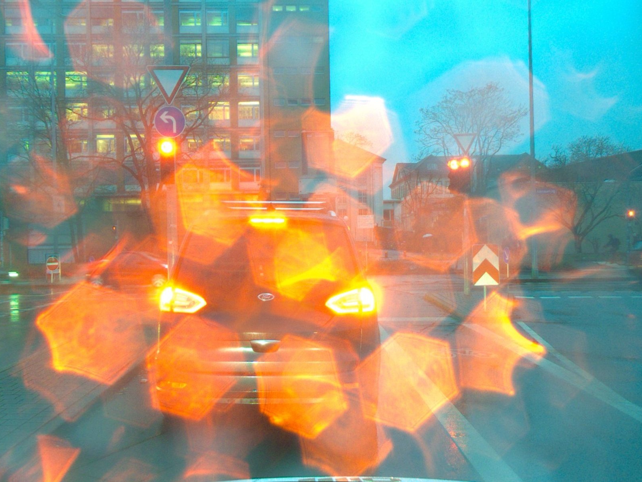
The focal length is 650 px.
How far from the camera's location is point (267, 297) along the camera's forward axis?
4684 mm

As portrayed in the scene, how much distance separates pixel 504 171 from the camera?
489 inches

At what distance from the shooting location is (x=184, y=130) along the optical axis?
12.5 meters

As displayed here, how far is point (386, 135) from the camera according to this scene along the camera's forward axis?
1573cm

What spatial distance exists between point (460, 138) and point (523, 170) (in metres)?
3.43

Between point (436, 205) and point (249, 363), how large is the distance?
28.3 ft

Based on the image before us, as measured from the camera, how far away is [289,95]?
12.8 meters

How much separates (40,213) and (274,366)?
2798cm

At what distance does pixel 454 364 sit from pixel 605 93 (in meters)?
5.49

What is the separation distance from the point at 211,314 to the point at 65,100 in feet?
28.8

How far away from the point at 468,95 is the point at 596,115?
7.60ft

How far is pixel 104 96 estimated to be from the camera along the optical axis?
479 inches

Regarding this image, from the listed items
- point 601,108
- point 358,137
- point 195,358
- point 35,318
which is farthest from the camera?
point 35,318

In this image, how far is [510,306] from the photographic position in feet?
40.5

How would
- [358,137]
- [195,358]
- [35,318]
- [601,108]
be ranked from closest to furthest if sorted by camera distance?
1. [195,358]
2. [601,108]
3. [358,137]
4. [35,318]

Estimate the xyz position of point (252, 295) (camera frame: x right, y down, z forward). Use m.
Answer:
(-0.50, 0.37, 4.69)

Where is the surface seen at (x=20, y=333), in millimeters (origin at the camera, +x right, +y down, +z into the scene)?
(-12808, 3748, 27548)

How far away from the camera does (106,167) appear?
40.2 ft

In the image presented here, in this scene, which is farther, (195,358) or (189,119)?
(189,119)

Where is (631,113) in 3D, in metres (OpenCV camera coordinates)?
(5.57, -2.17, 11.65)

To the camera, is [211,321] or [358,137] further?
[358,137]

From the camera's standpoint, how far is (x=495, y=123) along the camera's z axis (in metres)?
15.2
